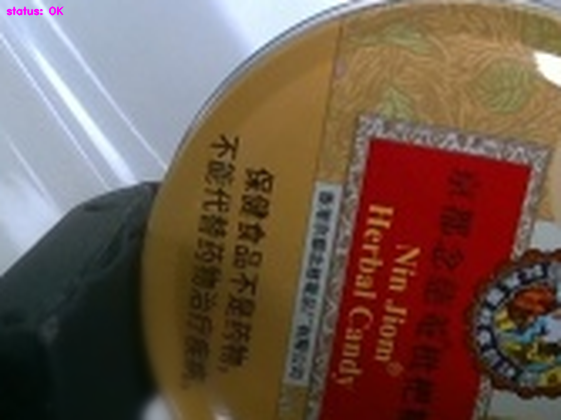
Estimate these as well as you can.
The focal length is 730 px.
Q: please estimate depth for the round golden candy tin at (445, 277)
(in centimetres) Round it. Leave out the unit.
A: 8
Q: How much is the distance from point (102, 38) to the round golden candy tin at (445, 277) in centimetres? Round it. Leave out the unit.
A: 21
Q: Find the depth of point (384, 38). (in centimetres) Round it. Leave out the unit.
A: 7
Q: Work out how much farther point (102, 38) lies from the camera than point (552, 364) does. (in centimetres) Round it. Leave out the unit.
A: 18
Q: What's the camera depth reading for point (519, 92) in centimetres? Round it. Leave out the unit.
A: 7
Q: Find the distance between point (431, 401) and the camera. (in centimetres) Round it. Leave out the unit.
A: 8
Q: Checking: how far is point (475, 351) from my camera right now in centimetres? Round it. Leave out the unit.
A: 8
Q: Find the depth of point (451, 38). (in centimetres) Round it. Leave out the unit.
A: 7
